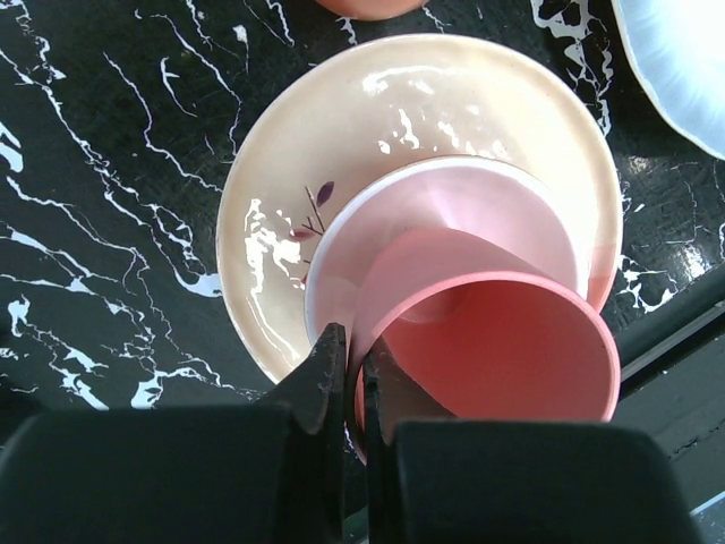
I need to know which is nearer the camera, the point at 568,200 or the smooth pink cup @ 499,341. Pretty sure it's the smooth pink cup @ 499,341.
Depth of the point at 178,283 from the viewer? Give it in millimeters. The point at 178,283 sits about 232 millimeters away.
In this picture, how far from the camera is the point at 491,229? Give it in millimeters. 204 millimeters, roughly.
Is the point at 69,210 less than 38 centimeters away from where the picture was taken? Yes.
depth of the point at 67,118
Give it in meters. 0.203 meters, roughly.
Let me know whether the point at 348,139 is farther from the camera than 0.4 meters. No.
